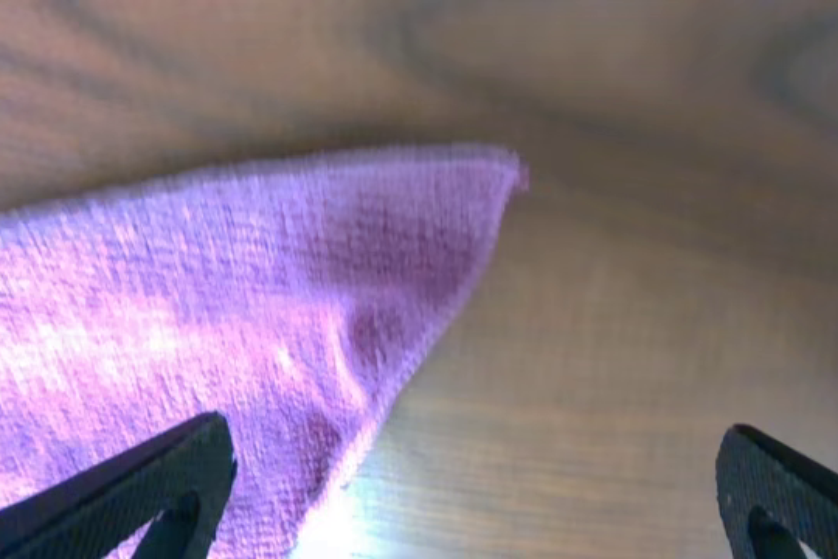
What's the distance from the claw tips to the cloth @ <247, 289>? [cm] approx. 10.3 centimetres
